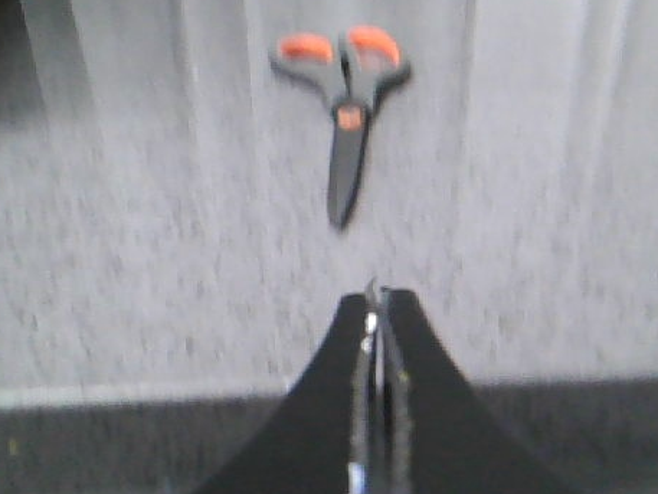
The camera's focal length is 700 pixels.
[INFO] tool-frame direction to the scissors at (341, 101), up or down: down
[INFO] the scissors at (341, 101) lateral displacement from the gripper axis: 15 mm left
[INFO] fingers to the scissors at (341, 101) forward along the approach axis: 227 mm
